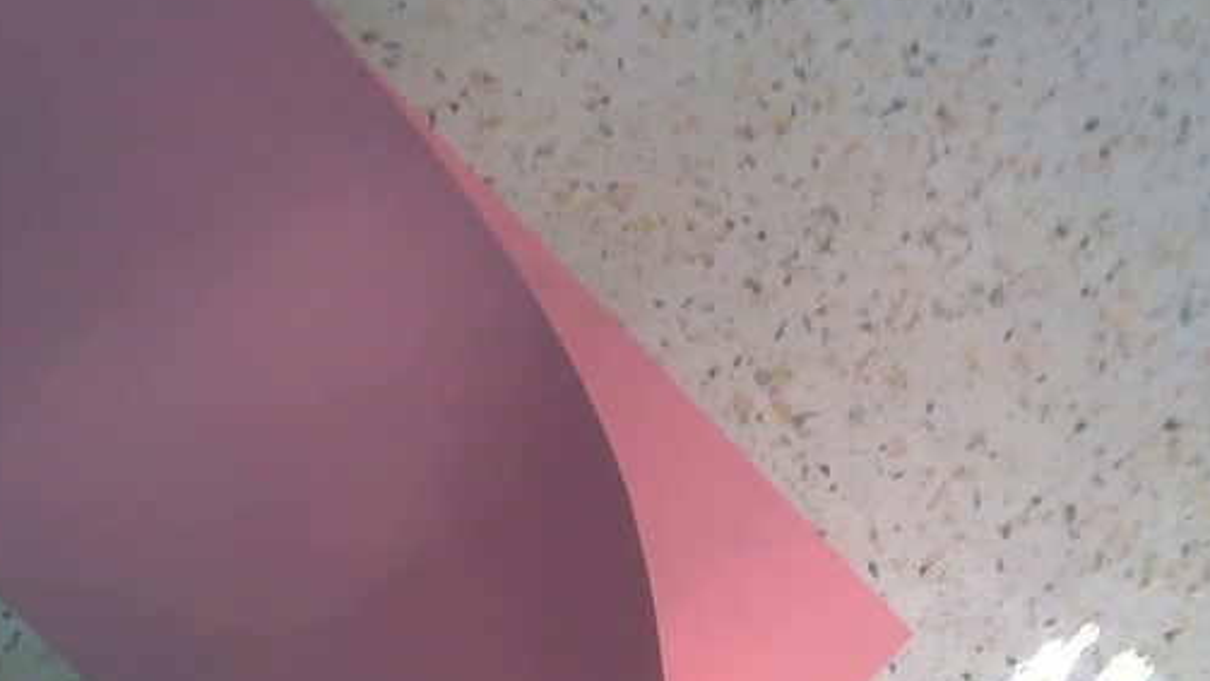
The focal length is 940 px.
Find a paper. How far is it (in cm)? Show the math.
Position in the image: (236, 407)
Endpoints: (34, 627), (489, 197)
Size in the image = √((489 − 34)² + (627 − 197)²) = 626 px
Physical size ≈ 9.8 cm
Depth = focal length × physical size / size in the image = 940 × 9.8 / 626 = 14.7 cm
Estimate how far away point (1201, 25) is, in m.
0.176
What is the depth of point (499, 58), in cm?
15.7
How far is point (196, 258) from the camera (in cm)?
14.6
